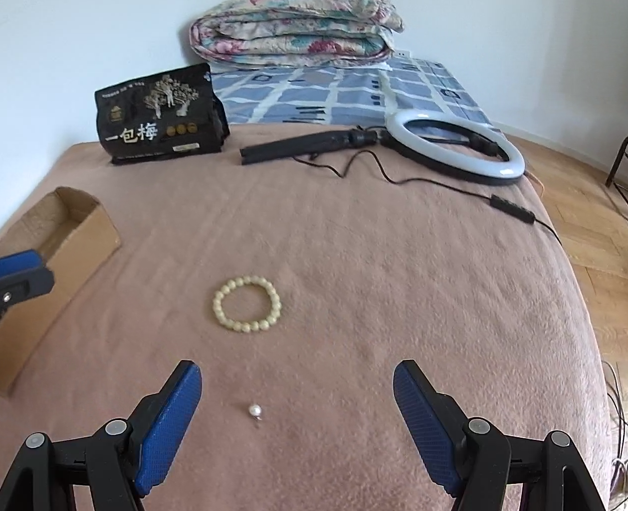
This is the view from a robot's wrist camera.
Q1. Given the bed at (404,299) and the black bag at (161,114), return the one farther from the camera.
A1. black bag

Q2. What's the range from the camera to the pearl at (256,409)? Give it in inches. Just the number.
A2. 7.6

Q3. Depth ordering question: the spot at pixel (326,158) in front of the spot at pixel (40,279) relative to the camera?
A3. no

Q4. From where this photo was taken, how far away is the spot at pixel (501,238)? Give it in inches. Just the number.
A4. 12.3

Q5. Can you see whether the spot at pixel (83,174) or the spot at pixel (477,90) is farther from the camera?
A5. spot at pixel (477,90)

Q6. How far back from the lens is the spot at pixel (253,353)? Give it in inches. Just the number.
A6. 8.9

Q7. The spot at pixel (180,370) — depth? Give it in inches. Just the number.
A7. 3.8

